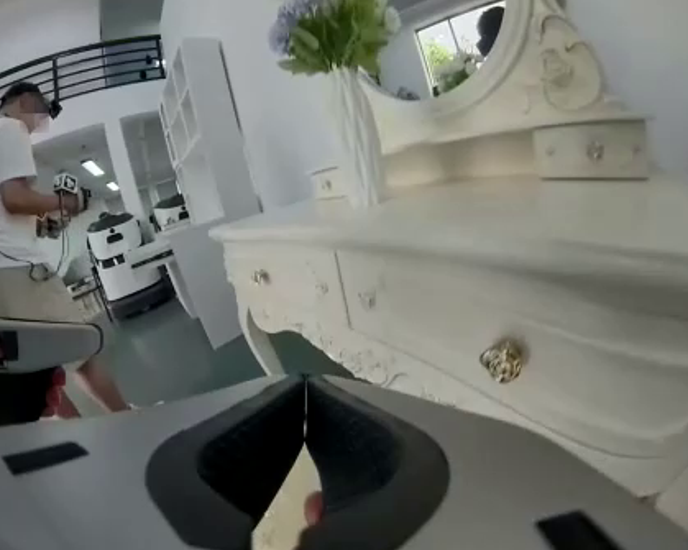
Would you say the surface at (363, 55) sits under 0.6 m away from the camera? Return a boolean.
true
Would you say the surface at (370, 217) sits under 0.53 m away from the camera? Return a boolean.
true
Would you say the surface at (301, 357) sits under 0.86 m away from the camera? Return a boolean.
false
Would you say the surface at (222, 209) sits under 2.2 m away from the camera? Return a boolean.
true
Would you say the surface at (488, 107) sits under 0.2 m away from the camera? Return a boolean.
false
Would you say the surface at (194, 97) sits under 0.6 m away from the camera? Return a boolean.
false
